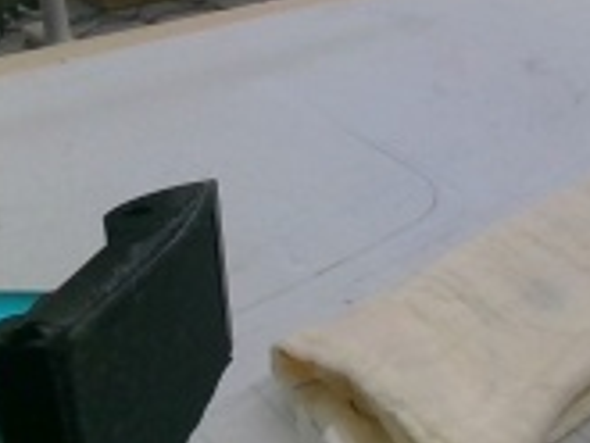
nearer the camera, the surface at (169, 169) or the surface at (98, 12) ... the surface at (169, 169)
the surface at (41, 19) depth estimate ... 221.9 cm
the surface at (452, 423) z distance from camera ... 18.4 cm
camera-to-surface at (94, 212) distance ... 31.6 cm
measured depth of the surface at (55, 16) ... 199.9 cm
